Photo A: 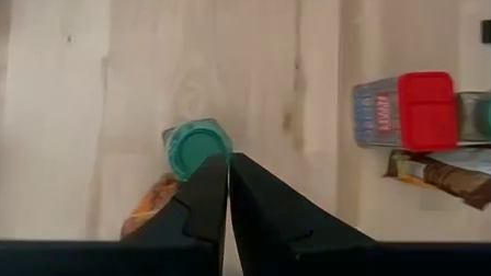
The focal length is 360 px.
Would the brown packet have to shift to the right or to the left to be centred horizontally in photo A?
left
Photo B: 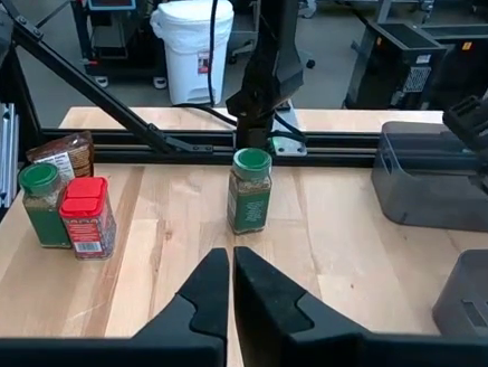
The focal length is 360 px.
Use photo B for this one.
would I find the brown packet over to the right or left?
left
